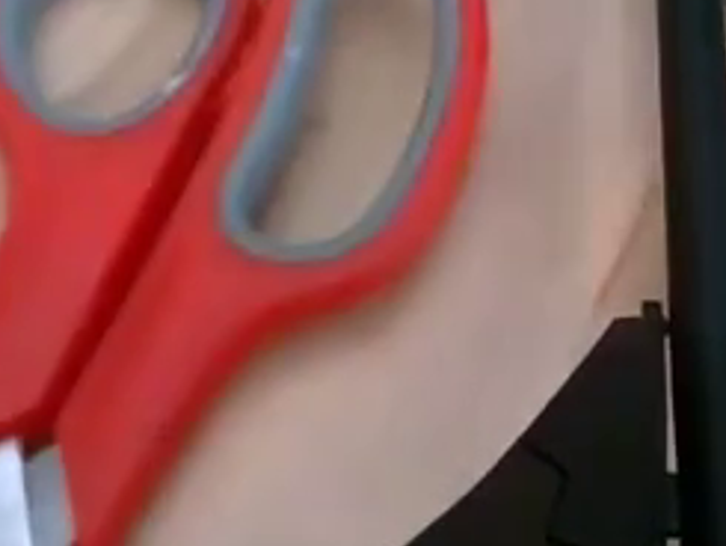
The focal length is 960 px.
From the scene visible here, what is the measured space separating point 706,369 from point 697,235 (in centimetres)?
1.8

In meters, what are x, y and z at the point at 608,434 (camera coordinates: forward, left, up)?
(0.075, -0.019, -0.013)

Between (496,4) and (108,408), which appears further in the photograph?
(496,4)

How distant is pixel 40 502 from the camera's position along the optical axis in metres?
0.116

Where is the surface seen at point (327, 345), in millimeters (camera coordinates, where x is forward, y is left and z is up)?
(129, 4, -9)

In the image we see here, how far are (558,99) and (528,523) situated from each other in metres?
0.098

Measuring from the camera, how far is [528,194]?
0.139 m

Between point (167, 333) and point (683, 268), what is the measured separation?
0.195 feet

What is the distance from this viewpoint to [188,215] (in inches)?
4.96

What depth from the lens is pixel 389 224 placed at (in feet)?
0.412

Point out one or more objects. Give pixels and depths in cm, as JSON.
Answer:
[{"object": "scissors", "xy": [194, 170], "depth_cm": 13.6}]

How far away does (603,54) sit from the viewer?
0.501 ft

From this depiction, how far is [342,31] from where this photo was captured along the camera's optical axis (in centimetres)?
15.4

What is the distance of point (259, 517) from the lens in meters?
0.119

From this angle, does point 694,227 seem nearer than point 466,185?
Yes

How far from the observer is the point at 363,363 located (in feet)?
0.419

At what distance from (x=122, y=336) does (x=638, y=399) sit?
6.3 centimetres

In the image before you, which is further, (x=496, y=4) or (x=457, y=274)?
(x=496, y=4)
